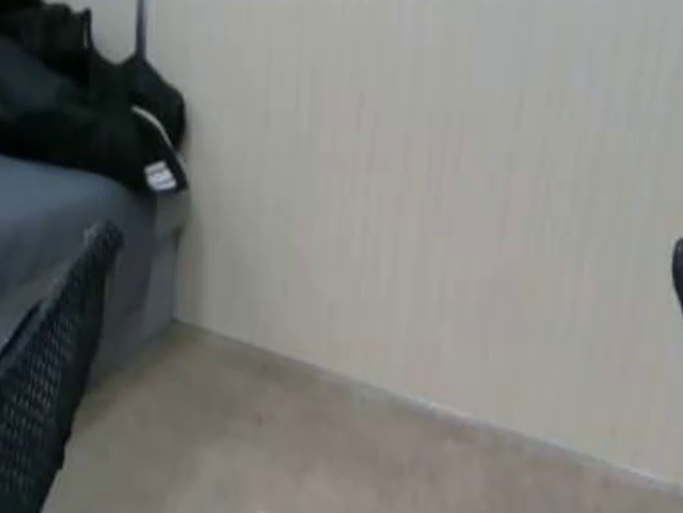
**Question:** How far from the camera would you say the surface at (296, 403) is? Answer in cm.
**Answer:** 119.6

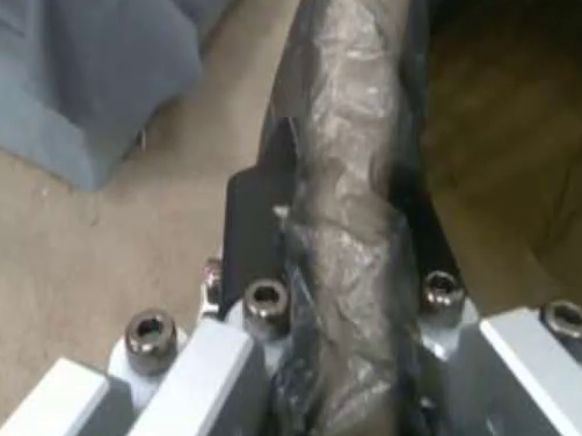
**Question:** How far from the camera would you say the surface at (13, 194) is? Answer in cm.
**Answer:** 61.6

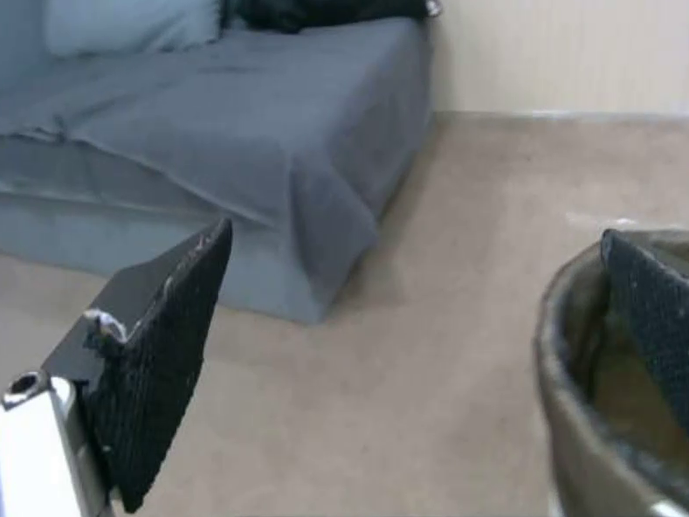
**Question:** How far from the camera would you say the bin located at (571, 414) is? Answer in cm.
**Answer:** 29.4

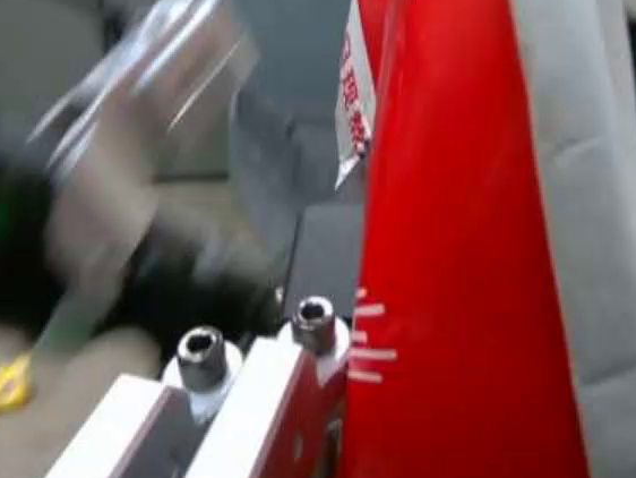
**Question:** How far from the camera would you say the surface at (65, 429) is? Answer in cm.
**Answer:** 80.9

